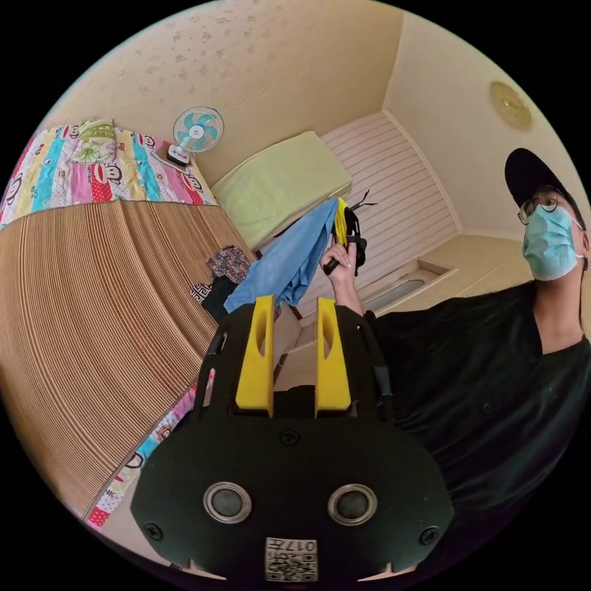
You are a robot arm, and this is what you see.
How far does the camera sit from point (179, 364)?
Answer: Roughly 49.7 cm.
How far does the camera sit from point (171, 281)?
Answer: Roughly 59.8 cm.
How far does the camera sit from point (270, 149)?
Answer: Roughly 156.5 cm.
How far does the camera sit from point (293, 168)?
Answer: Roughly 165.4 cm.
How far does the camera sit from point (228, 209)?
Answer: Roughly 182.1 cm.
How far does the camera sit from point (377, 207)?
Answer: Roughly 191.4 cm.
